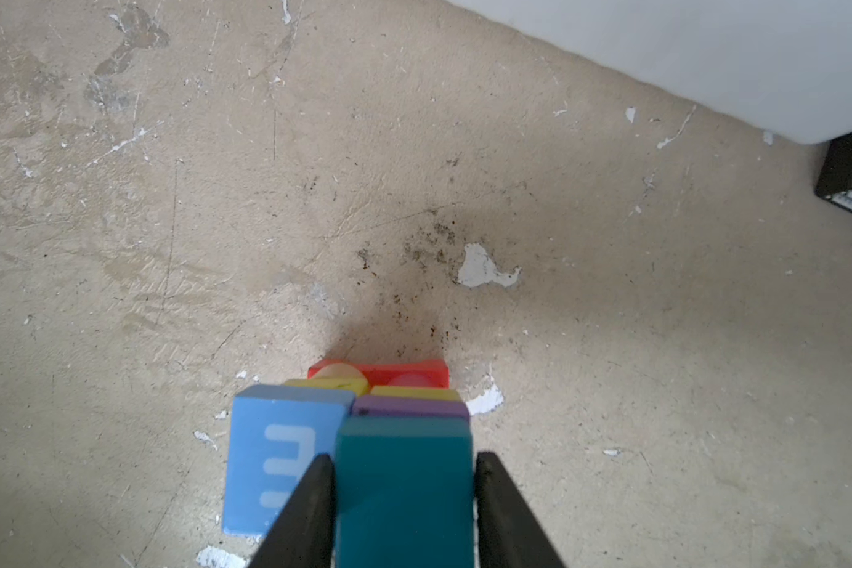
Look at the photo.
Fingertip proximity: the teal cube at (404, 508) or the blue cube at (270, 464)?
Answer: the teal cube
